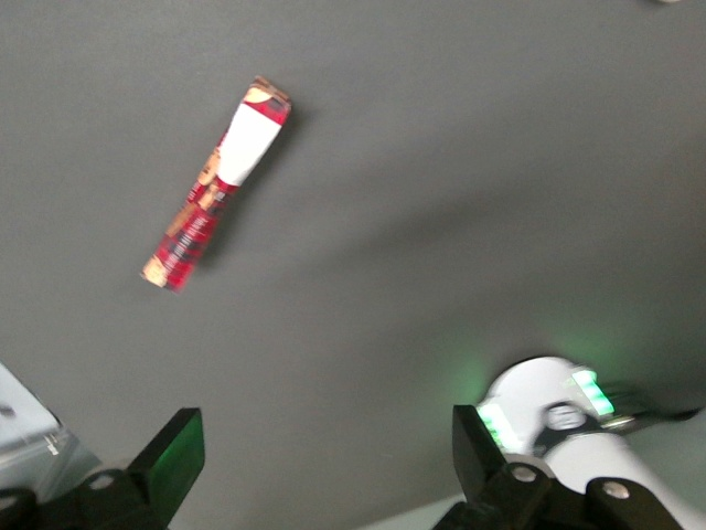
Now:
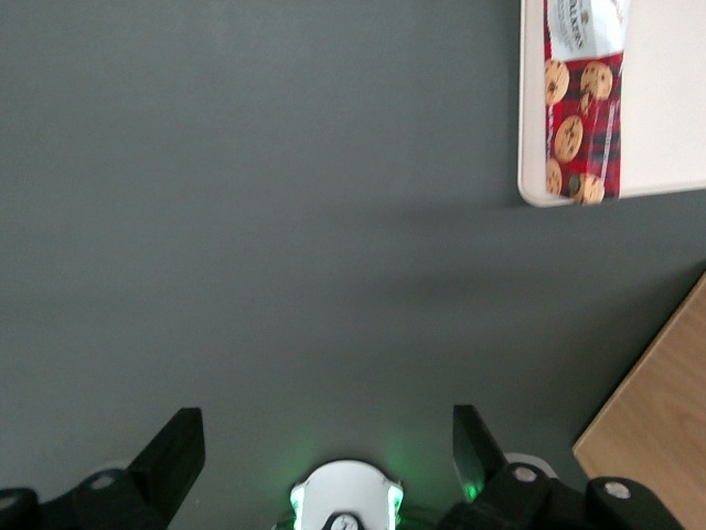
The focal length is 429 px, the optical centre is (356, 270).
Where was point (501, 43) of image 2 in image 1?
out of view
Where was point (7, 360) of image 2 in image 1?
[171, 368]
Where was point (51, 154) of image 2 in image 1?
[153, 132]
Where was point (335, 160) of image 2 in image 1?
[447, 26]
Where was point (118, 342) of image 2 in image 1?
[272, 312]
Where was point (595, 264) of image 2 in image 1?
out of view
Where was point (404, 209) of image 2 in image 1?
[531, 55]
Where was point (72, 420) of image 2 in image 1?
[248, 407]
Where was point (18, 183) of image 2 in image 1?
[130, 177]
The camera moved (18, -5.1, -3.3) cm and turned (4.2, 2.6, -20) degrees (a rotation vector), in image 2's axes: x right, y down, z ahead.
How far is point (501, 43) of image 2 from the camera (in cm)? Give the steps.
Same point in image 1: out of view, so can't triangulate
Depth by eye: about 46.5 cm
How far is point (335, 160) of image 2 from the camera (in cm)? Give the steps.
Same point in image 1: (447, 26)
Lens distortion: small
Corrected for the turn = (447, 26) rotated by (-4.2, -2.6, 20) degrees = (493, 108)
Parallax in x = 493 - 335 = 158 px
Pixels from centre = 493 - 356 = 137 px
Depth = (focal length * move right - pixels from centre * move ahead) / parallax = (429 * 18 - 137 * (-3.3)) / 158 = (7722 - (-452.1)) / 158 = 8174.1 / 158 = 51.7 cm
